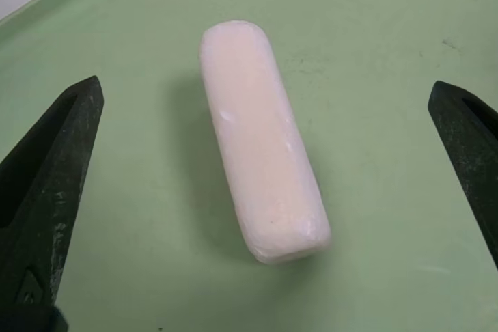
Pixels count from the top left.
Depth to the white block, please. Answer in a sentence.
The white block sits about 13.7 cm away.
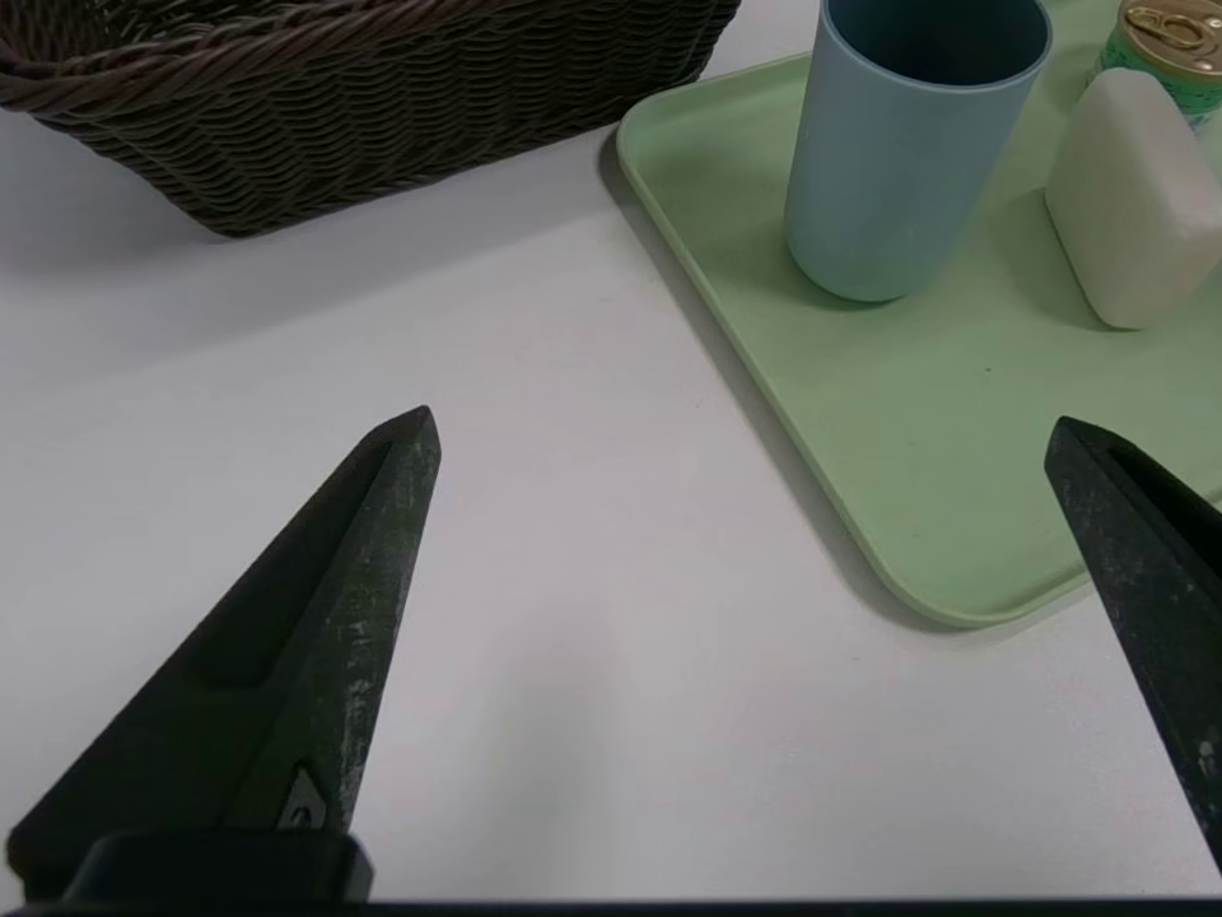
Depth to the blue-grey cup, please. Answer in a sentence.
The blue-grey cup sits about 26.1 cm away.
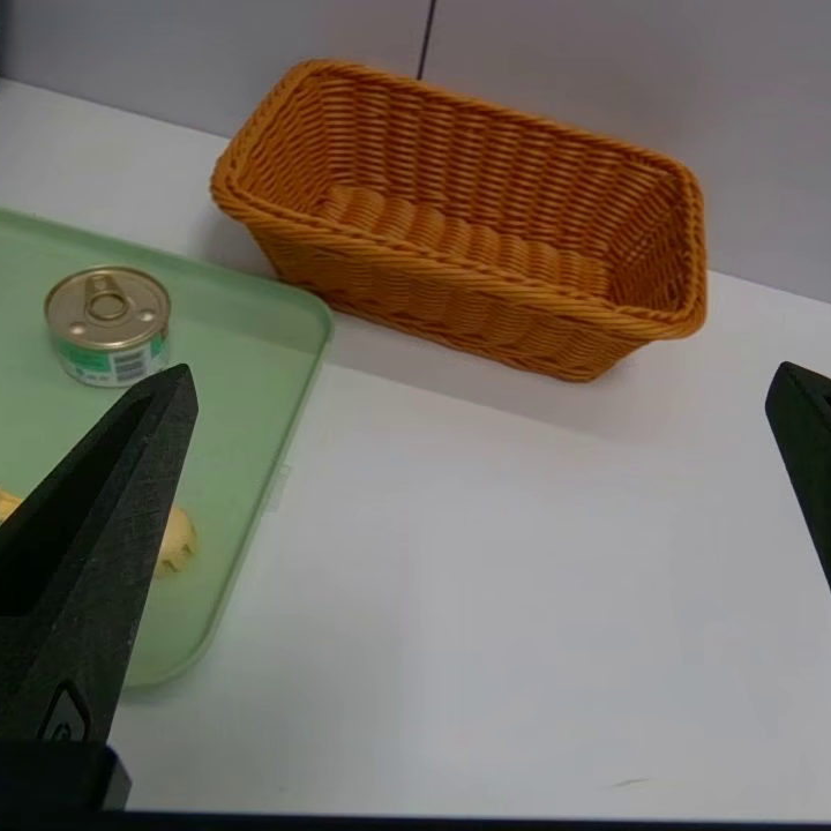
Depth to the can, please. Answer in a sentence.
The can sits about 41.5 cm away.
